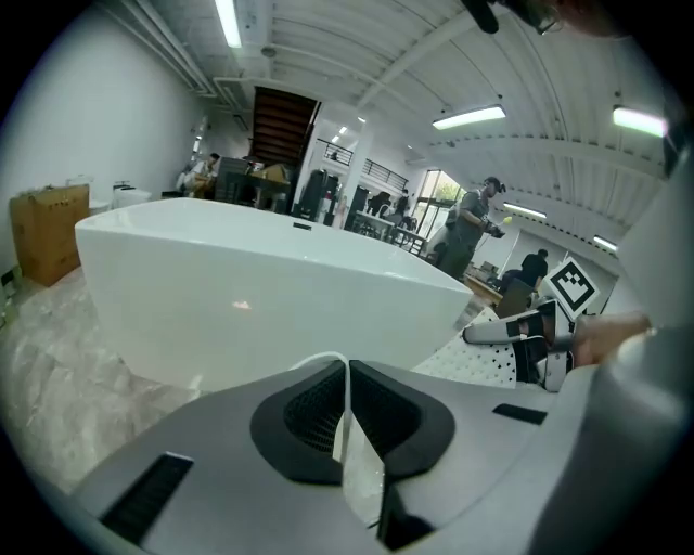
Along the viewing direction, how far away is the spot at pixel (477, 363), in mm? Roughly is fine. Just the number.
163
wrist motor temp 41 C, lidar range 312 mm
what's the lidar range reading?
312 mm
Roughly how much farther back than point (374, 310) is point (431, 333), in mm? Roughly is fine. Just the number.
196
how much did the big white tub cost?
Can't tell from the photo
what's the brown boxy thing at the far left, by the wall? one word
Box
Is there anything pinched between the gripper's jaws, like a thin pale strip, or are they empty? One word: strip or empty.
Strip
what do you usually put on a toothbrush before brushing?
Toothpaste
